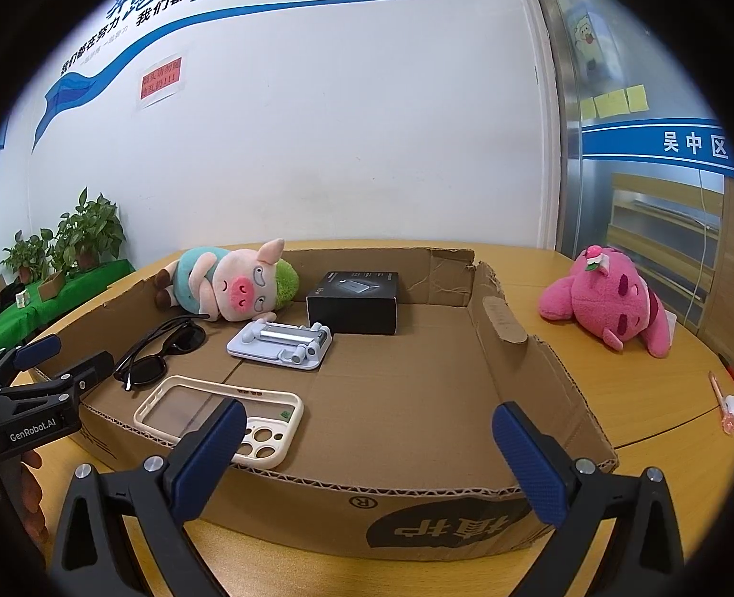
<question>what is distance of point [297, 474] to the camera
Measure in cm. Roughly is fine.</question>
<answer>Its depth is about 17 cm.</answer>
<question>From the camera, how far is point [418, 168], in cm? Roughly is fine.</question>
<answer>It's about 84 cm away.</answer>
<question>Which one's nearer, point [129, 250] or point [431, 405]?</question>
<answer>Pretty sure it's point [431, 405].</answer>
<question>How much larger is the depth of point [477, 72] than that of point [468, 387], in cm? Roughly is fine.</question>
<answer>Depth difference is 44 cm.</answer>
